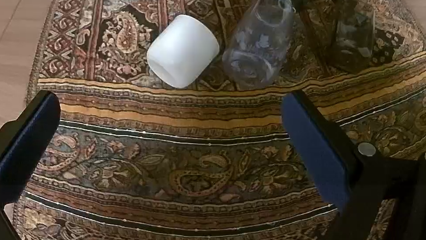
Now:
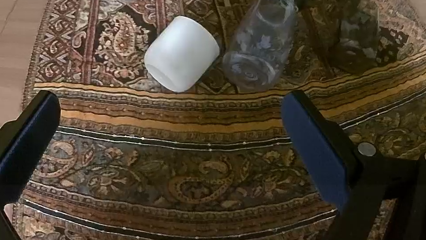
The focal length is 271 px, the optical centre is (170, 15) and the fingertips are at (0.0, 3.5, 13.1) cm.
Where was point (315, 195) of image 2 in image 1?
[312, 190]
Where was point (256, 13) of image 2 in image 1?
[255, 13]
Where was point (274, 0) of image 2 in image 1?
[272, 1]
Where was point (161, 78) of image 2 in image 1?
[163, 75]
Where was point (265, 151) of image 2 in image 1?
[263, 146]
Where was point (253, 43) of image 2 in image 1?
[252, 42]
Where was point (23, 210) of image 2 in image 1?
[24, 202]
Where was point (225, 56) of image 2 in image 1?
[224, 54]
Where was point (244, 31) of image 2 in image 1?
[243, 30]
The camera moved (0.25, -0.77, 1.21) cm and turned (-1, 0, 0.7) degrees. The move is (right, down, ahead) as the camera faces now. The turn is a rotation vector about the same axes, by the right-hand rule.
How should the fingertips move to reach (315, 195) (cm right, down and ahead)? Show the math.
In image 1: (312, 190)
Lens distortion: too large to triangulate
Depth by eye ≈ 21.1 cm
Right of the camera ≈ 15.4 cm
Down from the camera ≈ 19.2 cm
Offset = (right, down, depth) - fingertips = (15.4, 19.2, 21.1) - (0.0, 3.5, 13.1) = (15.4, 15.7, 8.0) cm
Between the fingers? no
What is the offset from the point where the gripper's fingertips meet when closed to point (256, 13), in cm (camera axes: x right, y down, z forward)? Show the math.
In image 1: (255, 13)
Lens distortion: small
With the camera's turn undone = (255, 13) rotated by (1, 0, -0.7) degrees = (255, 7)
Shift in y = 7 - 13 = -6 px, too small to triangulate
Depth by eye ≈ 30.5 cm
Right of the camera ≈ 10.0 cm
Down from the camera ≈ -0.3 cm
Offset = (right, down, depth) - fingertips = (10.0, -0.3, 30.5) - (0.0, 3.5, 13.1) = (10.0, -3.8, 17.4) cm
Between the fingers? no
